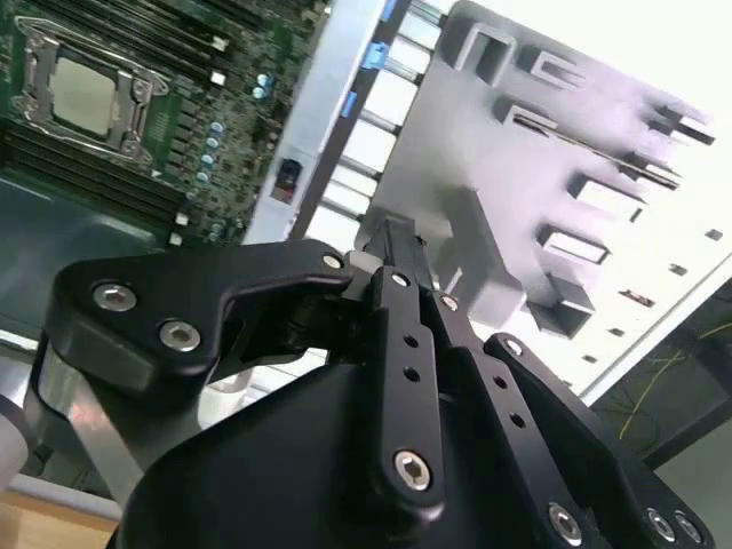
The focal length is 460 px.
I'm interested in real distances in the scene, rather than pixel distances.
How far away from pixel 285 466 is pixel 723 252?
0.461m

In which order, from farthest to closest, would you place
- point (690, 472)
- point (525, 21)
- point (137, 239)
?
point (690, 472), point (137, 239), point (525, 21)

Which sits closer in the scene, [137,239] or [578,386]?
[137,239]

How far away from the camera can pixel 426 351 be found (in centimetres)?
9.6

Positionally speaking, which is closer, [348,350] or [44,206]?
[348,350]

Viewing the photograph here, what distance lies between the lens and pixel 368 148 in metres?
0.353

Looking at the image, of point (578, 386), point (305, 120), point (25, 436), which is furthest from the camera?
point (578, 386)

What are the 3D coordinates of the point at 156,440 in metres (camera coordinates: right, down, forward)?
(-0.031, 0.026, 0.068)

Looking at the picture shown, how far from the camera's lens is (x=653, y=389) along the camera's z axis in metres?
1.546

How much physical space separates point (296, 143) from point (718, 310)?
62.49 inches

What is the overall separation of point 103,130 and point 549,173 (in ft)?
1.099

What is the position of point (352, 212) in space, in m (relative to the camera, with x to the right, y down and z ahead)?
(-0.010, -0.050, 0.382)

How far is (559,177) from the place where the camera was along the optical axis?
0.351m

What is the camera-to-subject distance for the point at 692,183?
0.359 metres

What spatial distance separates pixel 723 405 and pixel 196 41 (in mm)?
1960

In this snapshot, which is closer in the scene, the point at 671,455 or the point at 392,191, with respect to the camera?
the point at 392,191

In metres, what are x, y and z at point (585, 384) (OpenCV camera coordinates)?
(0.234, 0.121, 0.478)

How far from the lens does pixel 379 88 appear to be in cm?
32.9

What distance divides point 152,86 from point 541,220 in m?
0.311

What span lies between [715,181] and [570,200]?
11.7 centimetres

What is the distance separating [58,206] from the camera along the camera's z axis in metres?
0.357

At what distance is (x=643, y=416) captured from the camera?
1.628m

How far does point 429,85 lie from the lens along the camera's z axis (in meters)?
0.321
